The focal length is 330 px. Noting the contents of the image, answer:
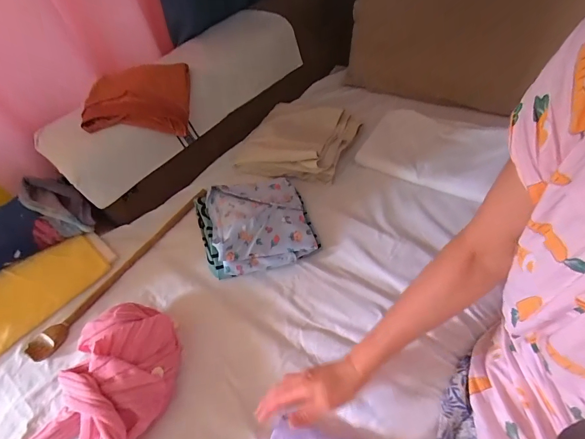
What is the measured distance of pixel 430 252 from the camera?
63.1 cm

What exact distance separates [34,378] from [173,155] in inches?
20.12

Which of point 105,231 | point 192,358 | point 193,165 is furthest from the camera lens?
point 193,165

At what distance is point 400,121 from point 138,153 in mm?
671

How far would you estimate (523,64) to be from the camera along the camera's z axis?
1038 mm

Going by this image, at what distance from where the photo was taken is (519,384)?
42.8cm

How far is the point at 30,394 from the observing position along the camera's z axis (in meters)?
0.529

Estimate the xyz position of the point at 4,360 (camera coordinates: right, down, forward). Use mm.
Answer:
(-492, 241, 556)

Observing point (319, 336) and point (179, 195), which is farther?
point (179, 195)

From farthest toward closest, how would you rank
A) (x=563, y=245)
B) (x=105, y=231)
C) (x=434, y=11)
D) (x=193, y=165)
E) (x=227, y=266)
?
(x=434, y=11)
(x=193, y=165)
(x=105, y=231)
(x=227, y=266)
(x=563, y=245)

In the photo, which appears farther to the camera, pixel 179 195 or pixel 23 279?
pixel 179 195

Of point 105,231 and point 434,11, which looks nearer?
point 105,231

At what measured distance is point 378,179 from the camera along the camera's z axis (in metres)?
0.798

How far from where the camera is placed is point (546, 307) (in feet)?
1.089

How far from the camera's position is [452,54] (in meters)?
1.060

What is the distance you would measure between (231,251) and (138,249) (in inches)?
8.43

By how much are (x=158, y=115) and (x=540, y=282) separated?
0.731 m

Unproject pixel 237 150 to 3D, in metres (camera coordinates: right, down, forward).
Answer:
(-0.138, -0.172, 0.818)

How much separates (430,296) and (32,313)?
683mm

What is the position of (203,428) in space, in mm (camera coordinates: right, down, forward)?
(-129, 303, 472)

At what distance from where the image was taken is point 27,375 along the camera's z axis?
0.546m

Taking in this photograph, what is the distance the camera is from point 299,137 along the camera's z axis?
803mm

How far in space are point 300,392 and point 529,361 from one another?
0.984 ft
